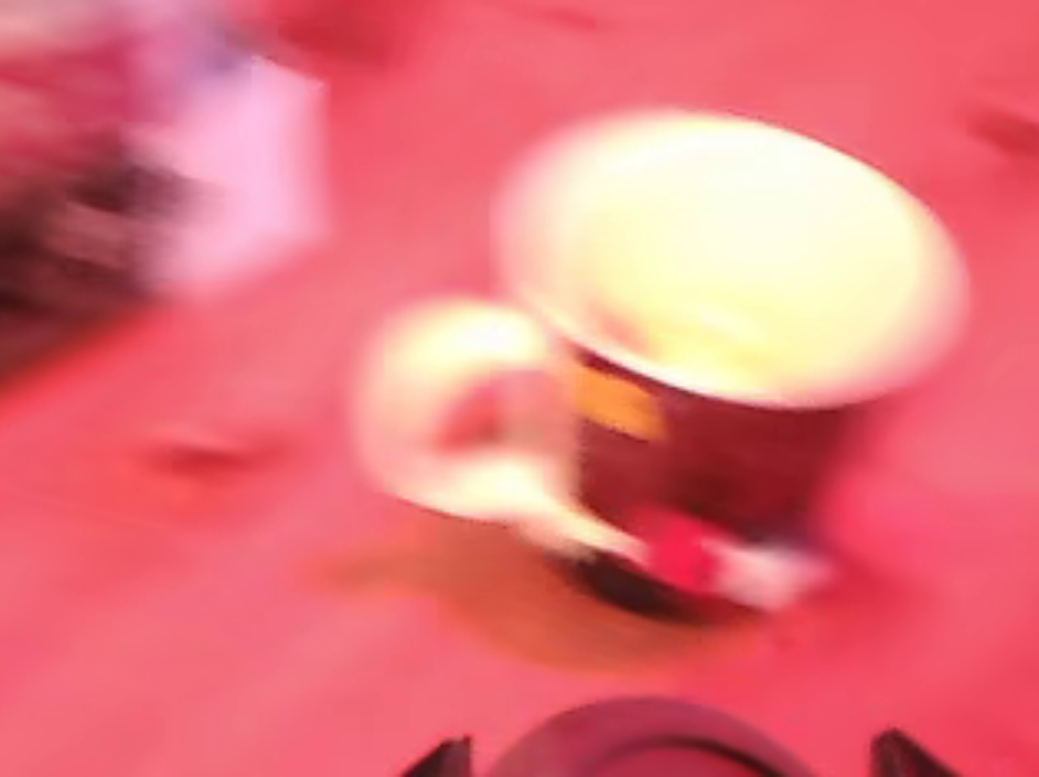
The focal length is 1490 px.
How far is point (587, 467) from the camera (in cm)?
29.2
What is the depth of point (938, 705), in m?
0.315
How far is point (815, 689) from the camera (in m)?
0.315
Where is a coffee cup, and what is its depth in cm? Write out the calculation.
Position in the image: (722, 289)
Opposite edges: (548, 546), (782, 131)
Span in the image = √((782 − 548)² + (546 − 131)²) = 476 px
True span ≈ 10.1 cm
Distance from the camera = focal length × true span / span in the image = 1490 × 10.1 / 476 = 31.6 cm
